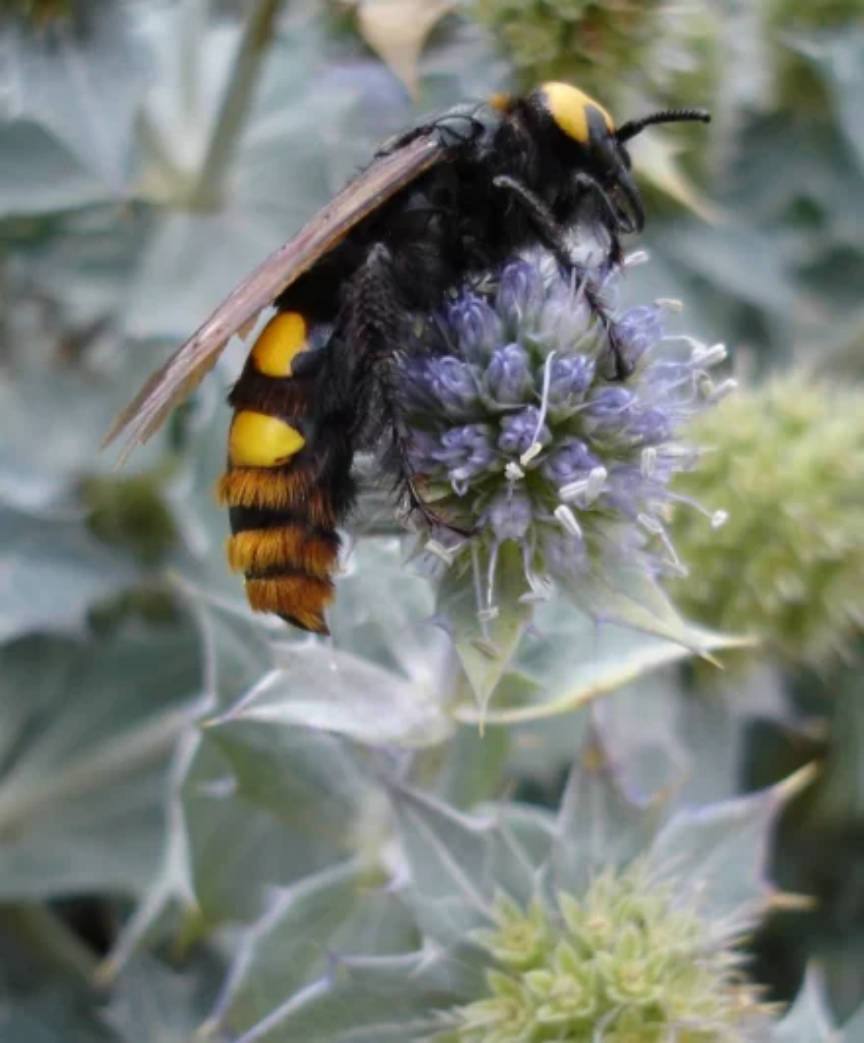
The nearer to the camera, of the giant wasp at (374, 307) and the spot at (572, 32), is the giant wasp at (374, 307).
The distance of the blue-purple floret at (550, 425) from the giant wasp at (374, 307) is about 0.014 m.
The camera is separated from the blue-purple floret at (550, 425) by 0.129 m.
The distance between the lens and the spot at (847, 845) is 0.189 m.
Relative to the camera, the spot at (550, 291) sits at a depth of 0.128 m.
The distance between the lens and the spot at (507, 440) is 0.126 m.
